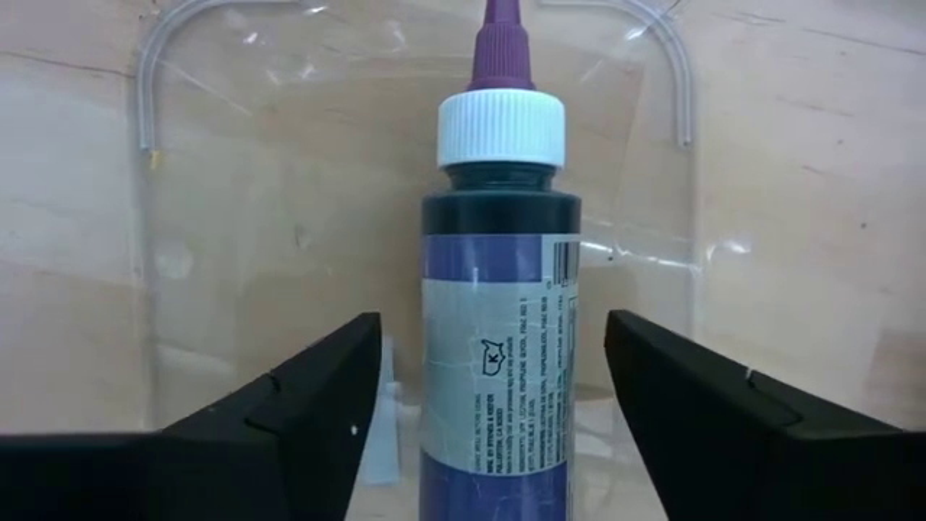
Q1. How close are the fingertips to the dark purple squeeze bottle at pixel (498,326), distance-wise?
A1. approx. 0.8 in

